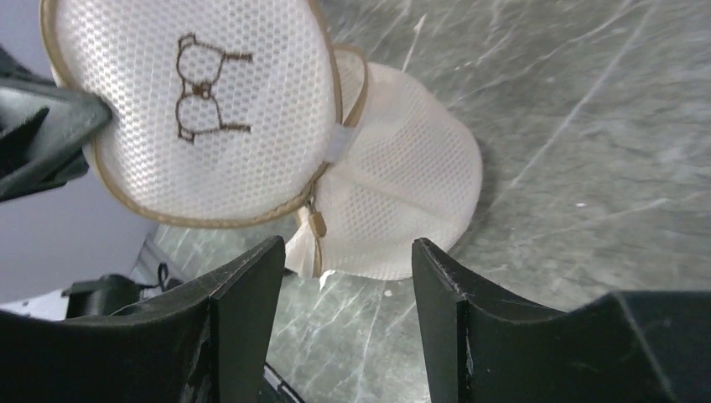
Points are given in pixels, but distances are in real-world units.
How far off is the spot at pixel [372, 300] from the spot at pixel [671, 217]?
23.2 cm

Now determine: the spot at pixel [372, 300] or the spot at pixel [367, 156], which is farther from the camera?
The spot at pixel [372, 300]

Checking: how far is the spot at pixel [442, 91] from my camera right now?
36.1 cm

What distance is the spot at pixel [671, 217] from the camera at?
21.8 cm

